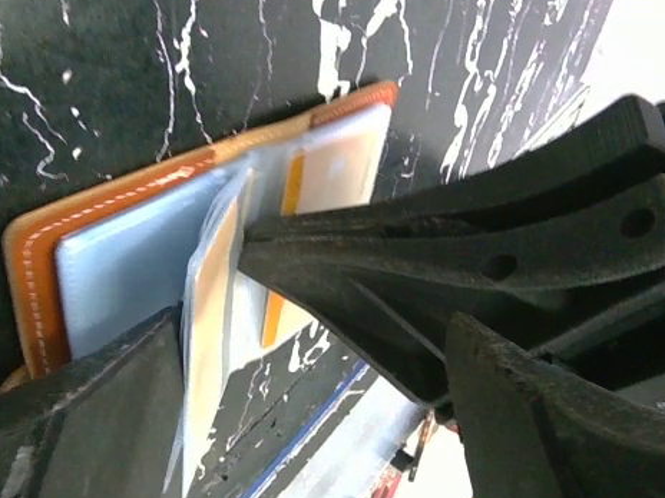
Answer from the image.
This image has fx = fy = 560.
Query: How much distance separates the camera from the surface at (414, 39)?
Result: 9.0 inches
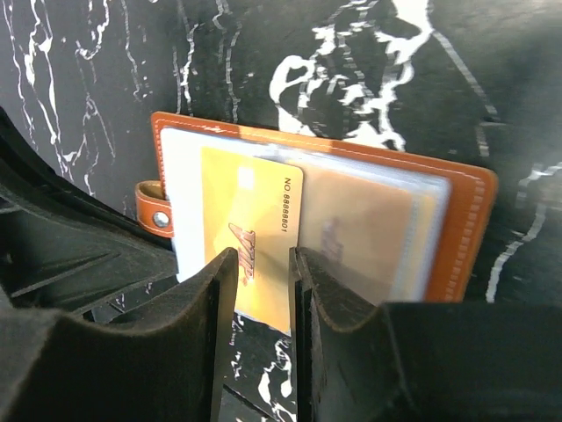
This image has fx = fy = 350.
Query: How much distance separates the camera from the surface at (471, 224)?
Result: 4.4 inches
